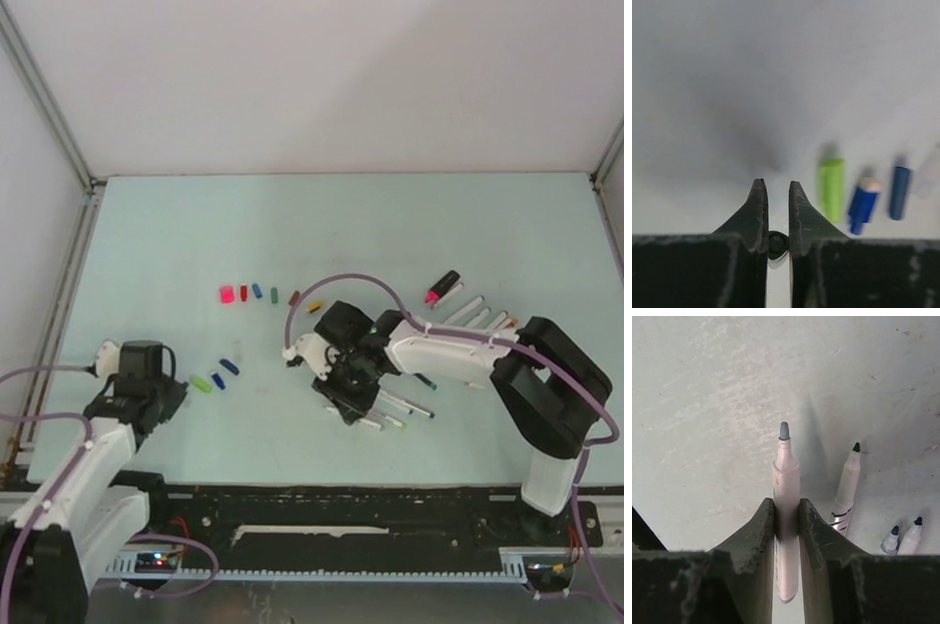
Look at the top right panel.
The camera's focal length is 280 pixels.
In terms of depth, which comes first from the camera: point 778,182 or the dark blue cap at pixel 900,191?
point 778,182
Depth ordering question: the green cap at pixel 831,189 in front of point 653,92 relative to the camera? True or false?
false
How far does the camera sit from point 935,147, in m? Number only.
0.208
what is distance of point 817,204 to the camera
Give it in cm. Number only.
17.8
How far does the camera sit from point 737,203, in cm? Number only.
15.3
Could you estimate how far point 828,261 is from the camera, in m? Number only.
0.042
